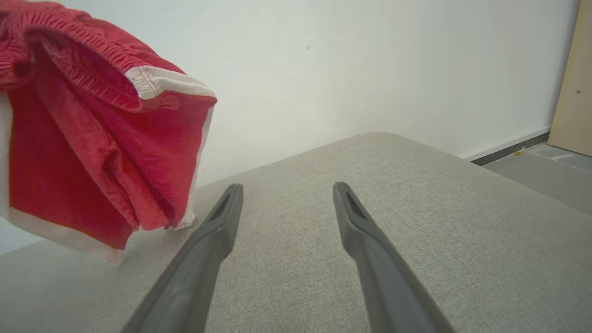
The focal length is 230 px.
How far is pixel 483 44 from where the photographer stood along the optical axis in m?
0.631

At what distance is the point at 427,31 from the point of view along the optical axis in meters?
0.587

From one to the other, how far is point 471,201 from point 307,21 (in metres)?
0.522

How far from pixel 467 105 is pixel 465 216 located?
2.147 feet

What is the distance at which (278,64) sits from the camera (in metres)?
0.552

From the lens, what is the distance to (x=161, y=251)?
0.286 m

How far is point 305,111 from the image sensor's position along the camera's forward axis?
612mm

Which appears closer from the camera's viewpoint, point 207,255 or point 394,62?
point 207,255

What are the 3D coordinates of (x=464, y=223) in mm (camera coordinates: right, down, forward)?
(172, 40, 229)

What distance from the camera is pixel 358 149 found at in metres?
0.436

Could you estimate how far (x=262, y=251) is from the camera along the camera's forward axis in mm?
251

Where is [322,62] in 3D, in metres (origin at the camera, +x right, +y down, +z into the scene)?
(0.062, -0.313, 0.570)

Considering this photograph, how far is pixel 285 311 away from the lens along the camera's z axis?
0.192m

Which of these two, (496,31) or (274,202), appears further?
(496,31)

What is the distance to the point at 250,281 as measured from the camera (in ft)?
0.729

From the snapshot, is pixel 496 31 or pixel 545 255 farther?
pixel 496 31

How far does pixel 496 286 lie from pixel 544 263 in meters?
0.051

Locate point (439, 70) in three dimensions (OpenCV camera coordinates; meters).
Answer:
(0.408, -0.329, 0.637)

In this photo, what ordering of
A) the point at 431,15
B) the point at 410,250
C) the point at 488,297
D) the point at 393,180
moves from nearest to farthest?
1. the point at 488,297
2. the point at 410,250
3. the point at 393,180
4. the point at 431,15

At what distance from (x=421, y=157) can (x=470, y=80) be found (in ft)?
1.703

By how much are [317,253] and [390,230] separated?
0.270 feet

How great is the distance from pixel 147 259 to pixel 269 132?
42.7cm

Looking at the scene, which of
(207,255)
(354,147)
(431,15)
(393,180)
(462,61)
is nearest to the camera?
(207,255)
